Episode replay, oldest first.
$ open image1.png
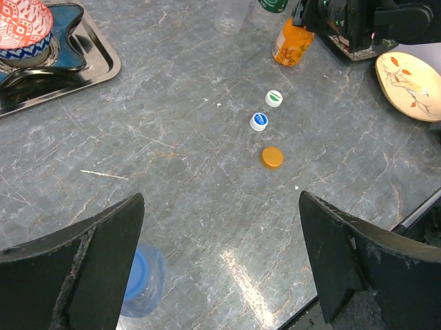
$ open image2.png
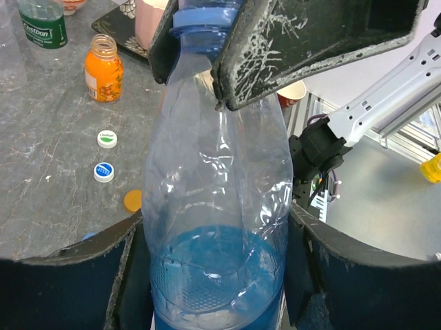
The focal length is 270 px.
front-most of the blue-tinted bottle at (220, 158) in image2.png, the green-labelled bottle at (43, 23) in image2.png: The blue-tinted bottle.
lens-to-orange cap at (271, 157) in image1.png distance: 463 millimetres.
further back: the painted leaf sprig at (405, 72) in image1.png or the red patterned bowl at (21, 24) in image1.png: The painted leaf sprig.
